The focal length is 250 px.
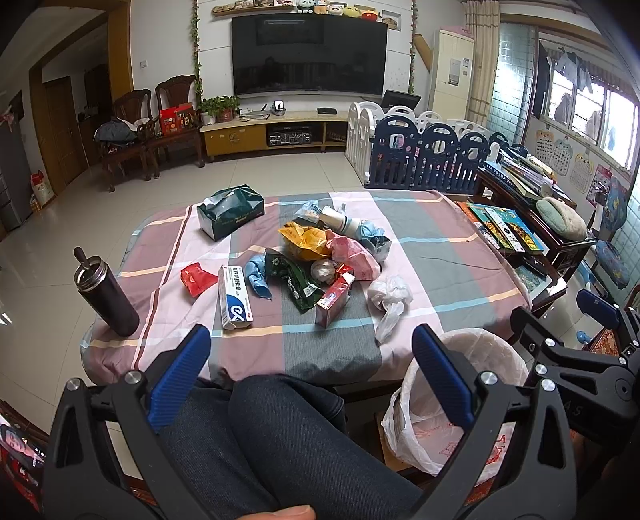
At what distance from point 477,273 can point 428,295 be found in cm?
17.2

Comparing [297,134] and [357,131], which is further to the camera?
[297,134]

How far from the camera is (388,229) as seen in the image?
1.984ft

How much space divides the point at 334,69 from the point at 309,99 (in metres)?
0.453

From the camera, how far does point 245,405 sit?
0.241 m

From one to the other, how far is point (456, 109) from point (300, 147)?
186.9 centimetres

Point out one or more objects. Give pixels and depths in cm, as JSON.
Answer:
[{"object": "crumpled white plastic bag", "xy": [390, 300], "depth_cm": 38.3}, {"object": "table", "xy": [440, 256], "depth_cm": 52.7}, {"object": "small red packet", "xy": [198, 278], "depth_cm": 43.6}]

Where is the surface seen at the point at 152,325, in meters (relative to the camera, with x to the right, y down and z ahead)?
(-0.294, 0.127, 0.380)

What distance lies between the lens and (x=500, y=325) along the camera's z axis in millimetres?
389

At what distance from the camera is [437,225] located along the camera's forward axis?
0.626 m

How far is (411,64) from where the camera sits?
6.809 feet

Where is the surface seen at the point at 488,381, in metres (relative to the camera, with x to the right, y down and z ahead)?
(0.065, 0.045, 0.063)

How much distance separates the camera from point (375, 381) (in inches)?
14.74

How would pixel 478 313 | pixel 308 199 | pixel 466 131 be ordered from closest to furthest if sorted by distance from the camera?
pixel 478 313 → pixel 308 199 → pixel 466 131

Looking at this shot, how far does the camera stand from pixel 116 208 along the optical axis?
1.716m

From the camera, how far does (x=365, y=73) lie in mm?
2122

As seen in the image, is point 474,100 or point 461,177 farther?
point 474,100

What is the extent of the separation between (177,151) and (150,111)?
634 mm
